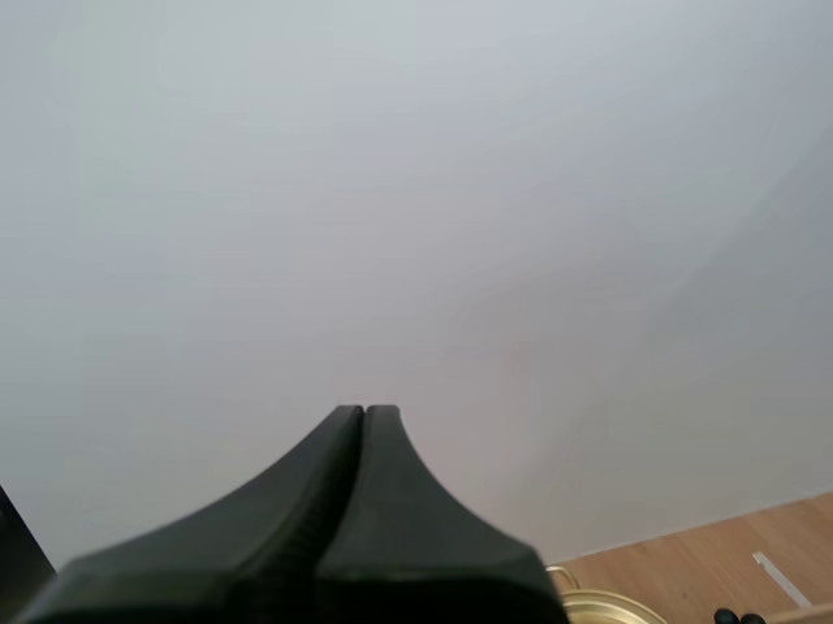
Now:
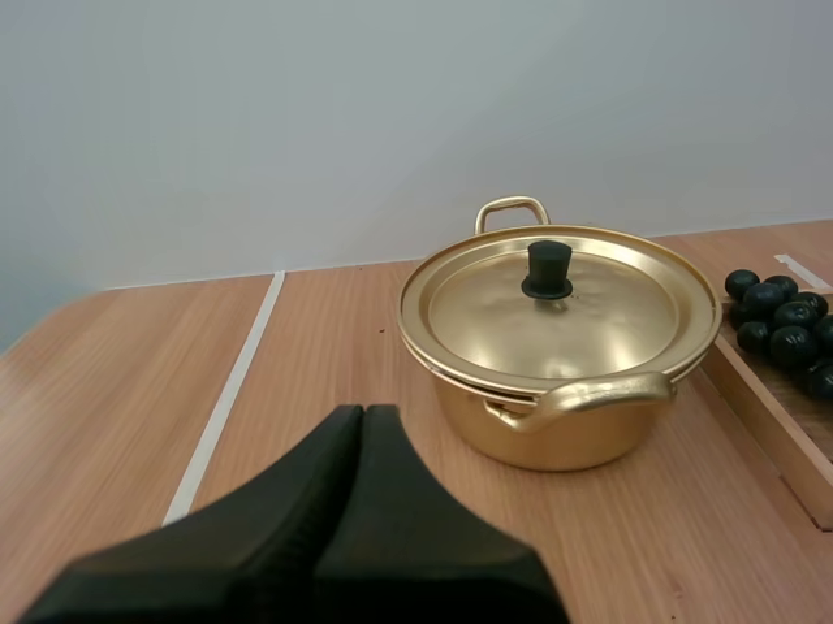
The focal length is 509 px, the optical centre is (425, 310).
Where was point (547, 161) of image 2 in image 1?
[563, 502]
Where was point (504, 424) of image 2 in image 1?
out of view
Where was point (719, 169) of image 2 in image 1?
[692, 485]
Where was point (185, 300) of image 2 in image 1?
out of view
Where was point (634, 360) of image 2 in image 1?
out of view
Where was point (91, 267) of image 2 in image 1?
out of view
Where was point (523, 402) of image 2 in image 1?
out of view
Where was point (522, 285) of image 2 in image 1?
out of view
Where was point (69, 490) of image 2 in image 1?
out of view
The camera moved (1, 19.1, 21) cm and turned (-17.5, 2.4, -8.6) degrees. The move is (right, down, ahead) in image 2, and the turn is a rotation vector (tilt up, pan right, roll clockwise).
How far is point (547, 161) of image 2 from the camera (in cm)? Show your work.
Same point in image 1: (563, 502)
Lens distortion: small
Corrected for the turn = (563, 502) rotated by (17.5, -2.4, 8.6) degrees = (515, 353)
Disparity in y = 353 - 161 = 192 px
Pixels from centre = 353 - 310 = 43 px
Depth = (focal length · move down - pixels from centre · move ahead) / disparity = (509 · 19.1 - 43 · 21) / 192 = (9721.9 - 903) / 192 = 8818.9 / 192 = 45.9 cm
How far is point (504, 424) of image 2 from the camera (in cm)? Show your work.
Same point in image 1: out of view, so can't triangulate
Depth by eye ≈ 23.4 cm
